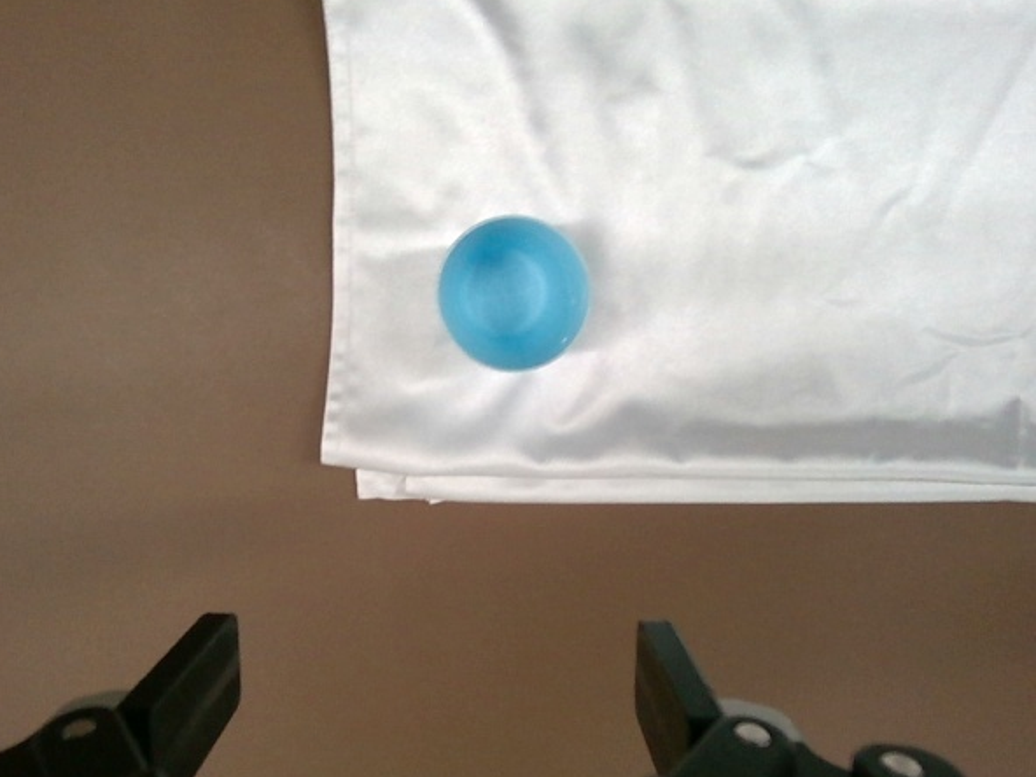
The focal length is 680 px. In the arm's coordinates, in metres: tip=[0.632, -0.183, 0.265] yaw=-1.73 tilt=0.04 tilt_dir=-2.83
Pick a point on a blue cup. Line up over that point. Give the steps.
Blue cup: pixel (513, 294)
Where the gripper would land: (457, 443)
Error right in the image ≈ 0.031 m
Error up in the image ≈ 0.089 m
Image right, in the arm's axes = (cos(yaw), sin(yaw)) = (cos(-1.73), sin(-1.73)) = (-0.159, -0.987)
Image up, in the arm's axes = (-sin(yaw), cos(yaw)) = (0.987, -0.159)
Move = error right × image right + error up × image up = 0.031 × (-0.159, -0.987) + 0.089 × (0.987, -0.159) = (0.083, -0.045) m
Target = tip + move = (0.632, -0.183) + (0.083, -0.045) = (0.715, -0.228) m
Distance to move = √(0.083² + (-0.045)²) = 0.094 m
Lined up before moving (within 0.02 m)? 0.094 ≥ 0.02, so no
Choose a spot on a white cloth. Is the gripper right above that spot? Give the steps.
White cloth: pixel (781, 158)
Where the gripper would land: (457, 443)
Error right in the image ≈ 0.198 m
Error up in the image ≈ 0.168 m
Image right, in the arm's axes = (cos(yaw), sin(yaw)) = (cos(-1.73), sin(-1.73)) = (-0.159, -0.987)
Image up, in the arm's axes = (-sin(yaw), cos(yaw)) = (0.987, -0.159)
Move = error right × image right + error up × image up = 0.198 × (-0.159, -0.987) + 0.168 × (0.987, -0.159) = (0.134, -0.222) m
Target = tip + move = (0.632, -0.183) + (0.134, -0.222) = (0.766, -0.405) m
Distance to move = √(0.134² + (-0.222)²) = 0.259 m
Lined up (within 0.02 m)? 0.259 ≥ 0.02, so no
